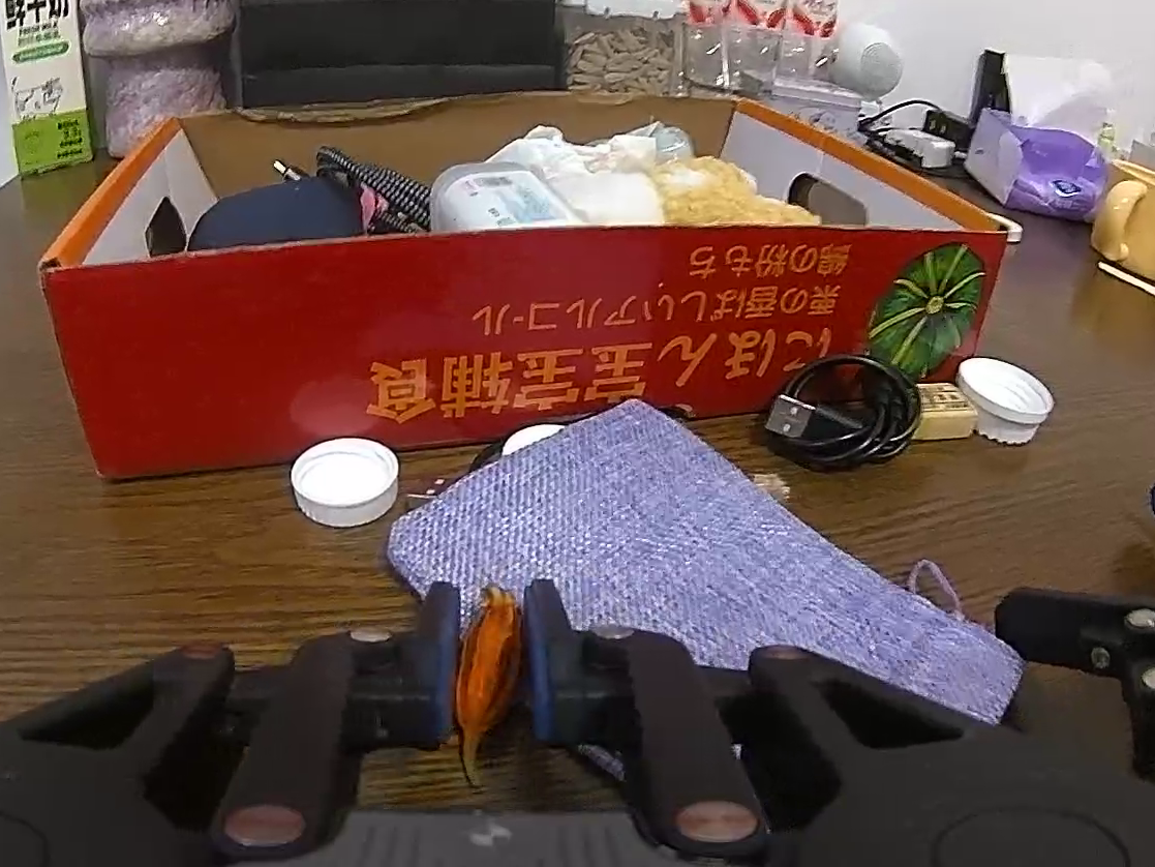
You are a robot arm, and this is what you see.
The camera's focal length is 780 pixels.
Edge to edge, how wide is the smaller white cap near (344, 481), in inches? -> roughly 1.2 inches
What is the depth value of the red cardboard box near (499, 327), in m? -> roughly 0.217 meters
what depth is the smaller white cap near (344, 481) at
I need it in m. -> roughly 0.211 meters
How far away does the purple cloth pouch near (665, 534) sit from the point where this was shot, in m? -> roughly 0.197 meters
